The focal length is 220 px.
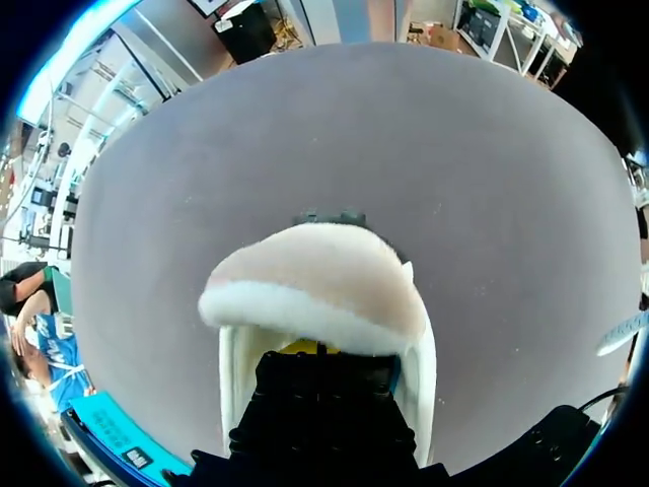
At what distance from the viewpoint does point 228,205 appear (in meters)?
0.178

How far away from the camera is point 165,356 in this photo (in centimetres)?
17.8

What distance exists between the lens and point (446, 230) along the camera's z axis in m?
0.140

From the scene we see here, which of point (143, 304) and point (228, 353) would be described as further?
point (143, 304)

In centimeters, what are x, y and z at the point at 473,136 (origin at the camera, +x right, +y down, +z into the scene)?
(13.9, -10.3, 14.2)

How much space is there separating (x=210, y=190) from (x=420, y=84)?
0.242 metres

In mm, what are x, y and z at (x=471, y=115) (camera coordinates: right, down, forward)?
(147, -132, 144)

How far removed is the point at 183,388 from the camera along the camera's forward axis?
169mm

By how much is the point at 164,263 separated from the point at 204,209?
8.0 cm

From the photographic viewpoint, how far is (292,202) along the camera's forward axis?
16.5 cm

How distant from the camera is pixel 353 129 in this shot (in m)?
0.164

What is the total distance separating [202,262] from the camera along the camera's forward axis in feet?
0.582

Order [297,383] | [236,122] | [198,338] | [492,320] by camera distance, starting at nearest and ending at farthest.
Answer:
1. [297,383]
2. [492,320]
3. [198,338]
4. [236,122]

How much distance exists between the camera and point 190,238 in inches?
7.23

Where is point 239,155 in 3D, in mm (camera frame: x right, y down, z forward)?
(-80, -90, 183)

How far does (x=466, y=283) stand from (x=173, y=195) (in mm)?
298

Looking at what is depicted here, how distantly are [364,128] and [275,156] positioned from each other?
82mm

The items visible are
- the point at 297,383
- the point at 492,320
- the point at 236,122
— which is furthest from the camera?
the point at 236,122

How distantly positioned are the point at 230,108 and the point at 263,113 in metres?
0.055

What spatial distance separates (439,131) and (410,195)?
0.074 m

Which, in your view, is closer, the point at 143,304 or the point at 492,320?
the point at 492,320

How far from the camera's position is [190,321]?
174 millimetres

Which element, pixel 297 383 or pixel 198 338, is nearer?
pixel 297 383
